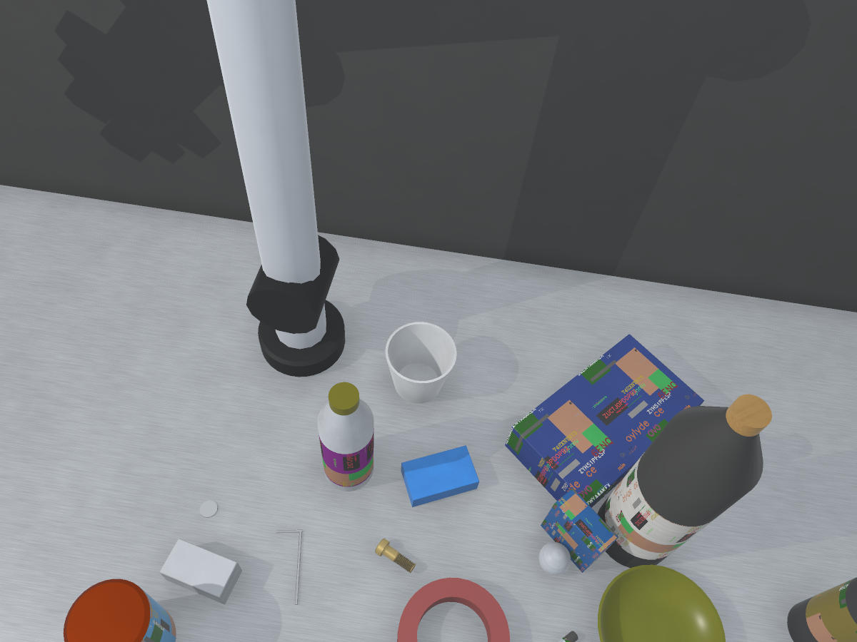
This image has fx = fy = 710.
<question>Give me the depth of the cup at [420, 360].
A. 0.260 m
B. 1.724 m
C. 0.488 m
D. 0.918 m</question>
<answer>D. 0.918 m</answer>
<question>The coin at [208, 508] is how far from the box at [578, 529]?
A. 0.718 m
B. 0.410 m
C. 1.257 m</question>
<answer>B. 0.410 m</answer>
<question>Report the depth value at the ball at [554, 558].
A. 1.136 m
B. 1.691 m
C. 0.763 m</question>
<answer>C. 0.763 m</answer>
<question>depth from camera for the coin at [208, 508]
A. 0.493 m
B. 1.296 m
C. 0.800 m</question>
<answer>C. 0.800 m</answer>
<question>Looking at this photo, is the point at [774, 345] farther from the camera than the point at [583, 426]?
A. Yes
B. No</question>
<answer>A. Yes</answer>
